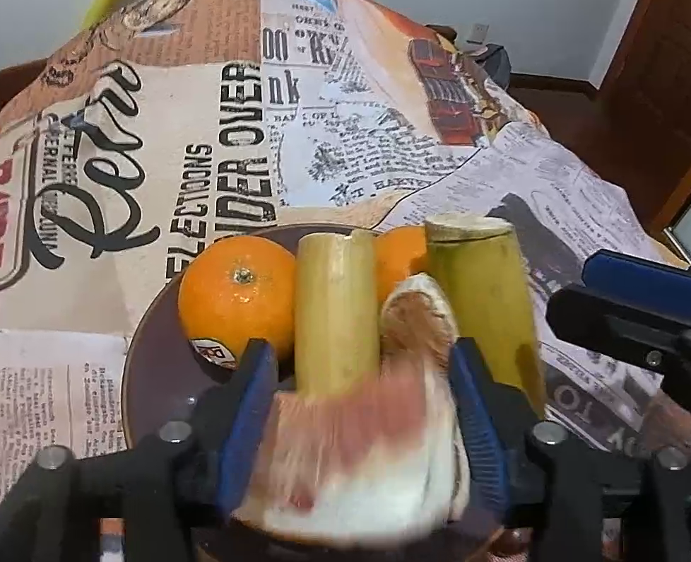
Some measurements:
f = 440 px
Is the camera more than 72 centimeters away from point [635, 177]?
yes

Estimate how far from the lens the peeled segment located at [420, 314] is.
About 14.2 centimeters from the camera.

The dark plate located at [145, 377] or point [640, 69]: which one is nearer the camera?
That's the dark plate located at [145, 377].

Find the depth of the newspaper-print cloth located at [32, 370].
That's 16.9 centimeters.

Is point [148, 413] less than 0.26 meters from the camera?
yes

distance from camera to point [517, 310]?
14.9 centimeters.

